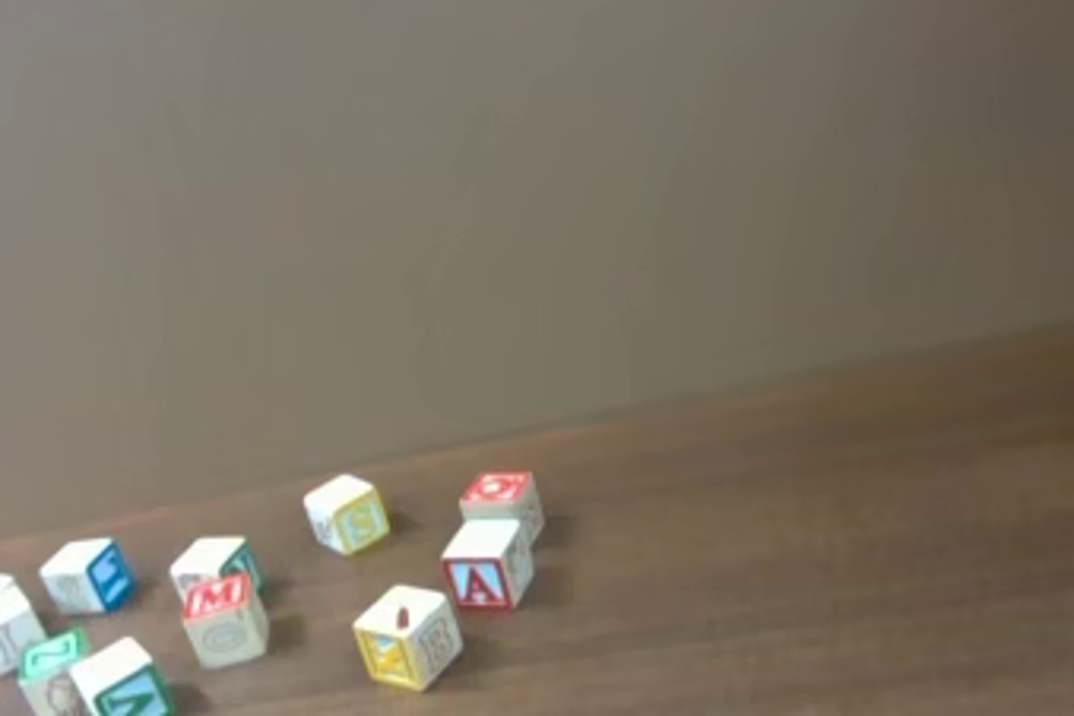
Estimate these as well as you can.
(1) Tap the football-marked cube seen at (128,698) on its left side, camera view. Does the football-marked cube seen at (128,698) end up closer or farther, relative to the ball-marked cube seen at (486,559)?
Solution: Closer.
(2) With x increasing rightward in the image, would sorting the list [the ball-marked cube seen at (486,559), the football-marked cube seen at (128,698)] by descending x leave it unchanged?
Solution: Yes.
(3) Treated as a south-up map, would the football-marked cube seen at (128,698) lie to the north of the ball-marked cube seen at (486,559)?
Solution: Yes.
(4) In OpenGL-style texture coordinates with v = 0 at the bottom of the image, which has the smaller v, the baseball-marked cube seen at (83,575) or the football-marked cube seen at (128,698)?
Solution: The football-marked cube.
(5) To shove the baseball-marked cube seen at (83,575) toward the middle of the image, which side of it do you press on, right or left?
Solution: Left.
